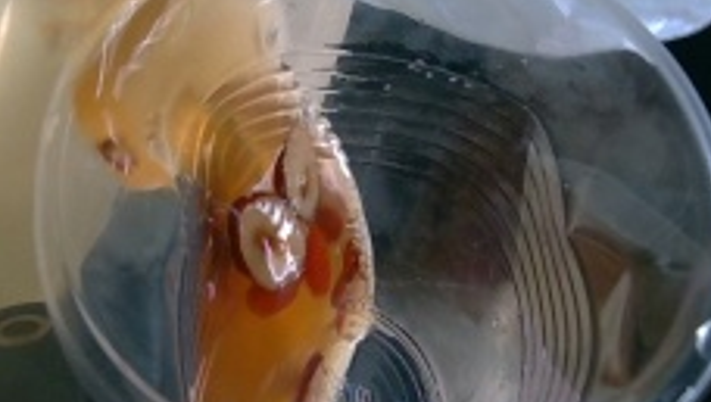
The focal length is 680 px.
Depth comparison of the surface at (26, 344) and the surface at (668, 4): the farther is the surface at (668, 4).
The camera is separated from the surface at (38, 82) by 11.5 cm.
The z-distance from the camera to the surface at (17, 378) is 6.3 cm.
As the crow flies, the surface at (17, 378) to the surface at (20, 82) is 7.2 cm.
